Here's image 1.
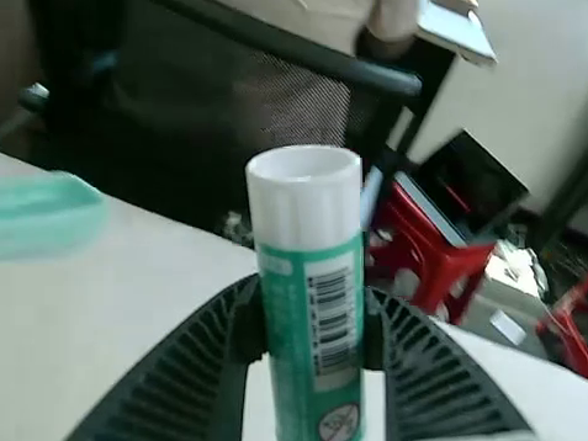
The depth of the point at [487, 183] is 139.4 centimetres.
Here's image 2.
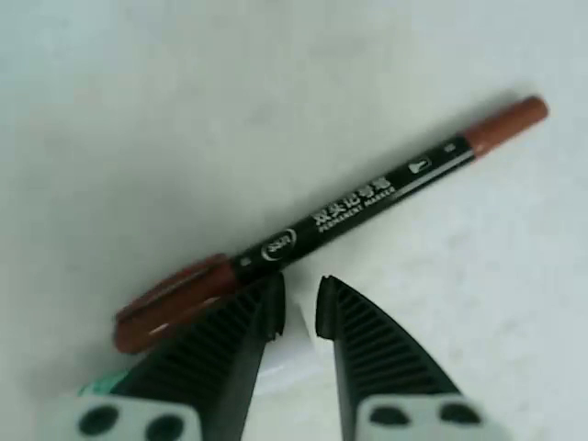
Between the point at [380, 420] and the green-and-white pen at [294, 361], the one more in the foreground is the point at [380, 420].
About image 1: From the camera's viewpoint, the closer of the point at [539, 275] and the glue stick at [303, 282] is the glue stick at [303, 282].
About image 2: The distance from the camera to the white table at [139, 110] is 13.4 centimetres.
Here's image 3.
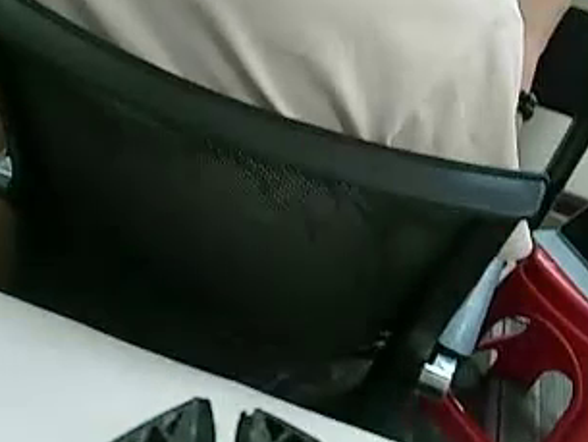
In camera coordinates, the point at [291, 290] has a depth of 72.0 centimetres.
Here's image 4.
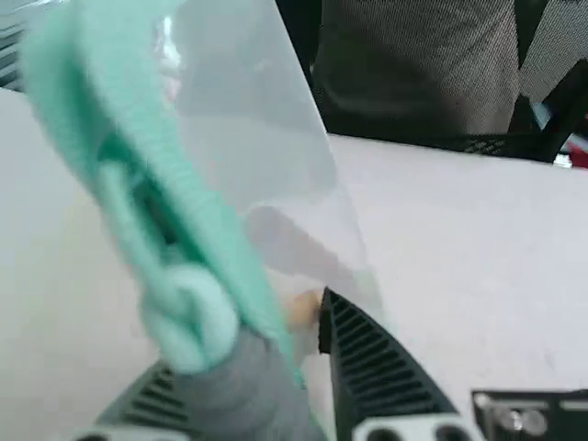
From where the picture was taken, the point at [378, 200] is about 38.1 centimetres away.
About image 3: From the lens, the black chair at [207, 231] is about 69.0 centimetres away.
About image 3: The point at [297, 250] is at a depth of 66.7 centimetres.
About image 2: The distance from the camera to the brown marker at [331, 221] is 14.2 centimetres.
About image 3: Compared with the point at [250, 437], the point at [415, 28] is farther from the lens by 44.0 centimetres.
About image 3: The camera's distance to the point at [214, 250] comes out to 71.0 centimetres.
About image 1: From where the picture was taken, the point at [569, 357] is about 176.9 centimetres away.
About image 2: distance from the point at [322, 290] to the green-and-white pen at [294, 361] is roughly 3.8 centimetres
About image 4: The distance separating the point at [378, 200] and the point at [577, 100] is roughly 36.9 centimetres.
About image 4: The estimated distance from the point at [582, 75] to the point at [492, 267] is 35.6 centimetres.
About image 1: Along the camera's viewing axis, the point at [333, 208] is 11.4 centimetres out.
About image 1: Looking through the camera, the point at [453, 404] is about 9.3 centimetres away.
